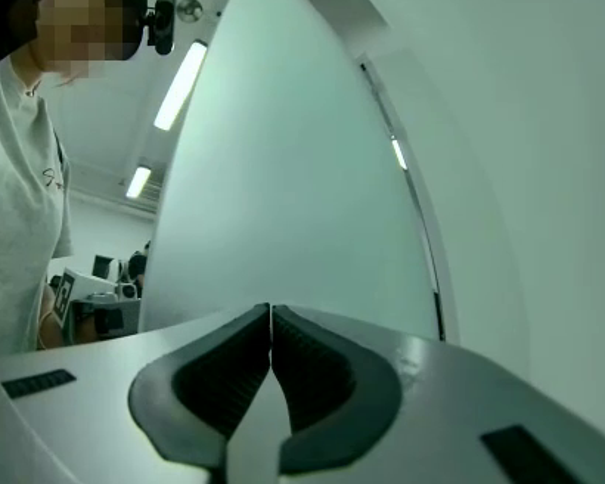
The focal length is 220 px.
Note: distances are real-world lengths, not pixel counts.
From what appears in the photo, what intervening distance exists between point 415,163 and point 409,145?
86mm

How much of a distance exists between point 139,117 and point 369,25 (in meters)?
3.29

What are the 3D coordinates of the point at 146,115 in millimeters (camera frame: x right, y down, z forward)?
(-2293, -1796, 2436)

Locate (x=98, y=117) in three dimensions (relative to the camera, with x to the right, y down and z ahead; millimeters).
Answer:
(-3133, -1785, 2191)

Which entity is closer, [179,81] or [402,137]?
[402,137]

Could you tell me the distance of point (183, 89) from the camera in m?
1.50

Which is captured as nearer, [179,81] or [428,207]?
[428,207]

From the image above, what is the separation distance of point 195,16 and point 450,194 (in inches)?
73.95

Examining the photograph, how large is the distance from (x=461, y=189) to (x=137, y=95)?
358.5 cm

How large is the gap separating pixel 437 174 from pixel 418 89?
0.42 meters

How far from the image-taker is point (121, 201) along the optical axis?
4218mm

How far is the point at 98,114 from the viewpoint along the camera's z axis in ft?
7.04

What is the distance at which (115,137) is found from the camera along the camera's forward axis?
2662 mm

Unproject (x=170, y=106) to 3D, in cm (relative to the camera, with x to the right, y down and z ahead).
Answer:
(-126.6, -127.1, 164.4)

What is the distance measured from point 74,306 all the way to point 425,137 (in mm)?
1072

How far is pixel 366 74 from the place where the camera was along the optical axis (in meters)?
1.02

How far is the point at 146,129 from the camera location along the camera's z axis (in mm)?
2658

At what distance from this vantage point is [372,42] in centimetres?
98.8

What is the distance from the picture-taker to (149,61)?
1.71 metres

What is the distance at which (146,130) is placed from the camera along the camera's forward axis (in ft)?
8.81
